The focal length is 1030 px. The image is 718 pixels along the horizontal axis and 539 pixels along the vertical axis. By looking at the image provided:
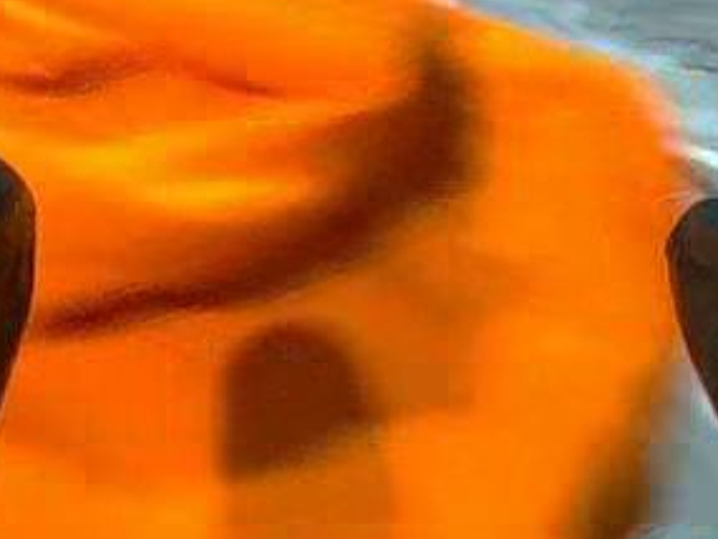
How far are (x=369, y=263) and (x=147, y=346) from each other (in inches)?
1.53

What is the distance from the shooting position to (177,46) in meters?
0.171

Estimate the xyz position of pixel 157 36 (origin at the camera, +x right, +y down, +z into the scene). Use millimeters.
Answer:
(-35, -40, 172)

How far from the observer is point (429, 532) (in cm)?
14.3

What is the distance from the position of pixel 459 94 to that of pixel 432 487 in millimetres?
93

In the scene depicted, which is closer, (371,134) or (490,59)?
(371,134)

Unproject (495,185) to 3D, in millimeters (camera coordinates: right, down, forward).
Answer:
(27, -17, 204)

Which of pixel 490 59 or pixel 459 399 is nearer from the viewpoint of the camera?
pixel 459 399

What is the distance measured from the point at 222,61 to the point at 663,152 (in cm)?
10.0

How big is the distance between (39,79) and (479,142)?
89 millimetres

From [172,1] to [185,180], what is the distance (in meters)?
0.041

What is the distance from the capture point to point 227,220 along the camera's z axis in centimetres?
14.8

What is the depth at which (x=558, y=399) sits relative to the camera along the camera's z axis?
0.163 m

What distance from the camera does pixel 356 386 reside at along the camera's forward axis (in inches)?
6.13

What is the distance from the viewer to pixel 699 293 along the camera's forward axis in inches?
3.98

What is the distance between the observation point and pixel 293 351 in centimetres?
15.5

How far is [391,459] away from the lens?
150 millimetres

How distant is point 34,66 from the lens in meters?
0.167

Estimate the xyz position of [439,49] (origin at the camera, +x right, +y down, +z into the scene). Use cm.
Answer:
(1.6, -4.5, 20.5)

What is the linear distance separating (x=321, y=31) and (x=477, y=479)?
0.077 m
